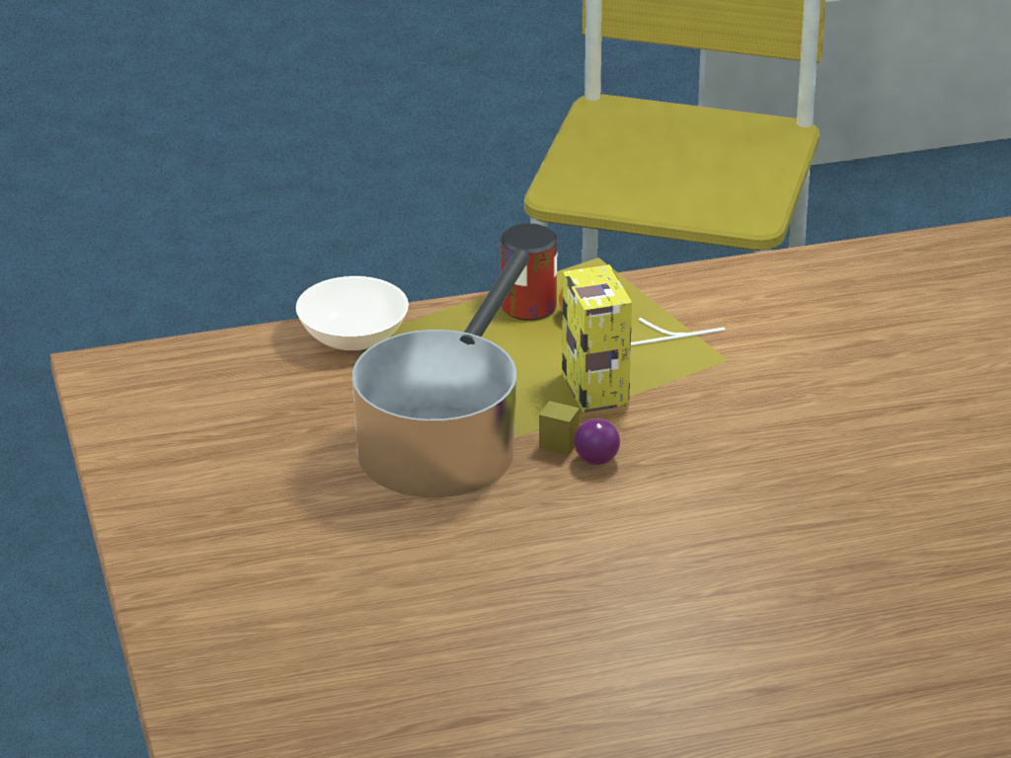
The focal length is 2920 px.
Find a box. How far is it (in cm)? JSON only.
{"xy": [596, 339], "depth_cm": 361.9}
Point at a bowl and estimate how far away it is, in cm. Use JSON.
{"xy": [351, 311], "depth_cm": 385.7}
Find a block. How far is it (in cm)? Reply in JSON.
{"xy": [558, 427], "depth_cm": 358.4}
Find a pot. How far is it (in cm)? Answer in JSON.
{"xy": [438, 391], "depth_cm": 367.0}
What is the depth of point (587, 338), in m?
3.615
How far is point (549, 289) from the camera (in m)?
3.839
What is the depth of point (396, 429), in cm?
348.0
